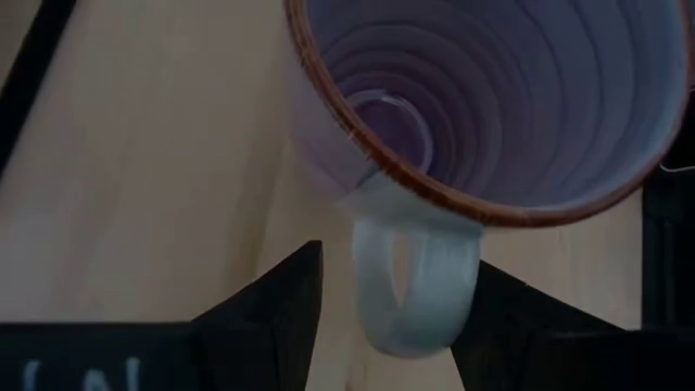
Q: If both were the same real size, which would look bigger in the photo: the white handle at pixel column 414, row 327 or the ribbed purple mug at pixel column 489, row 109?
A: the white handle
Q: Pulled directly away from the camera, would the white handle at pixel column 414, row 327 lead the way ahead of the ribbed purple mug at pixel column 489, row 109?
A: no
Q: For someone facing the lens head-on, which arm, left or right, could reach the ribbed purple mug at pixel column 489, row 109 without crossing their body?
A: left
